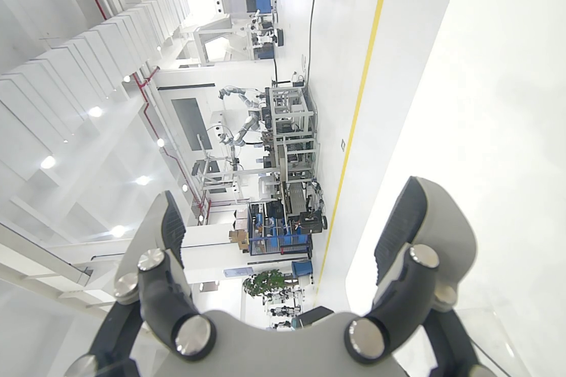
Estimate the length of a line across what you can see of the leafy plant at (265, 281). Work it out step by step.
True size ≈ 107.9 cm
Opposite edges: (244, 289), (283, 275)
Size in pixels = sqrt((283 - 244)^2 + (289 - 275)^2) = 41 px
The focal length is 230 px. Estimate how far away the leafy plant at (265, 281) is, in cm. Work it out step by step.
Depth = focal length * true size / size in pixels = 230 * 107.9 / 41 = 605.3 cm
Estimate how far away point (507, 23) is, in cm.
20.3
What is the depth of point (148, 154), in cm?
603.7
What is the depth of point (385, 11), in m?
1.65
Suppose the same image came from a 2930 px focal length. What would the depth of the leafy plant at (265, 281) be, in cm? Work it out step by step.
Depth = focal length * true size / size in pixels = 2930 * 107.9 / 41 = 7710.9 cm
